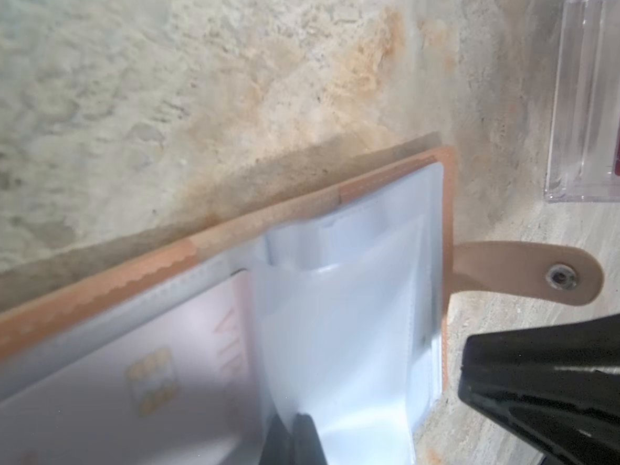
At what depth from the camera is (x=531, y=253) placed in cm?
13.2

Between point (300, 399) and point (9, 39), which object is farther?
point (300, 399)

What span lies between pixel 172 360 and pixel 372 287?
6.1 centimetres

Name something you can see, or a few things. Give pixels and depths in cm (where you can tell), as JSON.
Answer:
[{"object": "clear box", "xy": [577, 74]}, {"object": "VIP card", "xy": [107, 373], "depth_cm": 6.3}]

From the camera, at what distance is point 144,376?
6.7cm

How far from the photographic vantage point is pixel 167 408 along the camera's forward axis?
72 millimetres

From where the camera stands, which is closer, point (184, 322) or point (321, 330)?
point (184, 322)

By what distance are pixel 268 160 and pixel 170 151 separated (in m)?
0.023

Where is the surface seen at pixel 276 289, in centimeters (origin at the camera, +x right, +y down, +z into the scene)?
(-0.9, 1.3, 8.6)

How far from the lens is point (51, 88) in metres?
0.052

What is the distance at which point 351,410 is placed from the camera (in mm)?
116

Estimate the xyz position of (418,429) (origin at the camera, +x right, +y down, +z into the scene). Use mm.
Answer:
(48, 82, 163)

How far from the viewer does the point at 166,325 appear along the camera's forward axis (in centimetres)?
6.9

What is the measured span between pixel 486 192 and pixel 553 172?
0.087 metres

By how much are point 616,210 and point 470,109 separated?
0.336 meters

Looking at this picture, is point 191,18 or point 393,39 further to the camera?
point 393,39

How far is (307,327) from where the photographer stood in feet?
0.311

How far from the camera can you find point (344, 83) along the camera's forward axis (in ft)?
0.307
